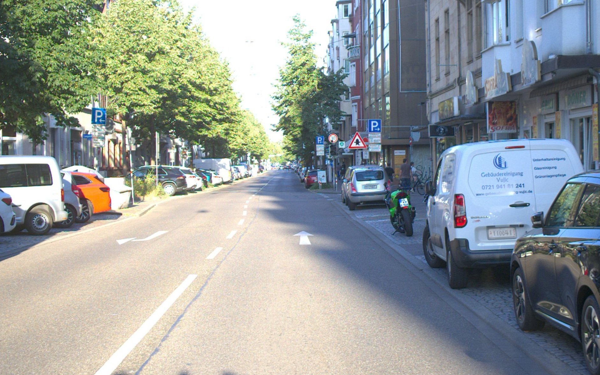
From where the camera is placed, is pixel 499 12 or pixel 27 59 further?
pixel 499 12

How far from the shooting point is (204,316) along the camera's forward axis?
11.6 metres

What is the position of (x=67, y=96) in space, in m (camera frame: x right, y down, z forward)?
(-6.99, -2.70, 32.84)

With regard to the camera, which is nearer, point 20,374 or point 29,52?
point 20,374

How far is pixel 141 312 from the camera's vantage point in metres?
11.8

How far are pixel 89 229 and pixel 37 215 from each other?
324cm

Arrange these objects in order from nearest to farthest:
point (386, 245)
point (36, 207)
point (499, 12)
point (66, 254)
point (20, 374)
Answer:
point (20, 374), point (66, 254), point (386, 245), point (36, 207), point (499, 12)

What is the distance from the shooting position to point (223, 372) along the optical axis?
839 cm

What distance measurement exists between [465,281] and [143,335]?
474 cm

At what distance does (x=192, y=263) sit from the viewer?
1791 centimetres

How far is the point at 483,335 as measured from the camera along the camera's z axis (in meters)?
10.3

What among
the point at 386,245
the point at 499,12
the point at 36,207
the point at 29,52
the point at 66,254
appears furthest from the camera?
the point at 499,12

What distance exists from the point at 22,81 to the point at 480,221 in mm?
21027

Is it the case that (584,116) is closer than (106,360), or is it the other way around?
(106,360)

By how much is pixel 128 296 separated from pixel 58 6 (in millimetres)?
20520

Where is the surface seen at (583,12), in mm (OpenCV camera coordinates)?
(6094, -3729, 23511)

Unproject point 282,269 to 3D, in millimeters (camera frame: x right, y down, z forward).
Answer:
(-274, 1252, 16768)

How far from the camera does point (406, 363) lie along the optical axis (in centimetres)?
888

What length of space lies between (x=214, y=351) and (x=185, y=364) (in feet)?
1.94

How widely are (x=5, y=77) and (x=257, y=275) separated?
59.6ft

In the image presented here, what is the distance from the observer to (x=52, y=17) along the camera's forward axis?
31560 mm

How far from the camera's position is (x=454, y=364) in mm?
8759

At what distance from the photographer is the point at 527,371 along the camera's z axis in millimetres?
8485
